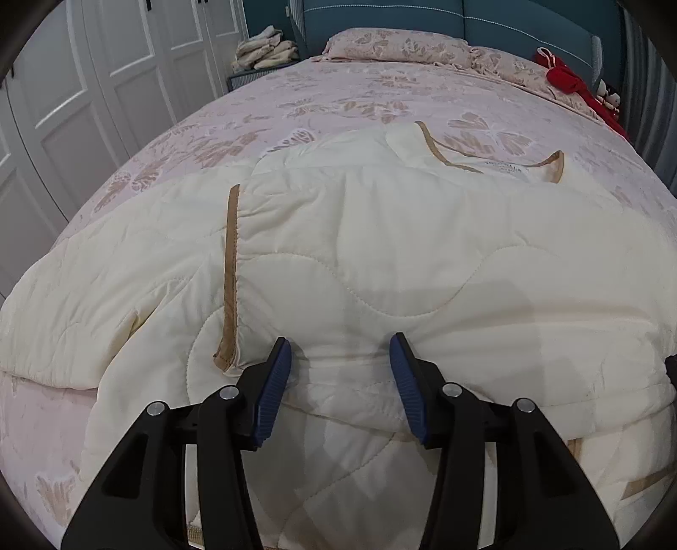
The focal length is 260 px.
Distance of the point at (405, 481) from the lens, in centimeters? Approx. 7.3 cm
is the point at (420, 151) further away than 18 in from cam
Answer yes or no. No
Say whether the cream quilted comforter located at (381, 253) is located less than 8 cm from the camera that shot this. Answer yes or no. No
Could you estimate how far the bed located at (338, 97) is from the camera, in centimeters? Approx. 41.3 cm
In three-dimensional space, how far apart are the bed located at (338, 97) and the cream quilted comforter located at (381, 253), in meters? Approx. 0.434 m
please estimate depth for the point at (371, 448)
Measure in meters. Approx. 0.083 m
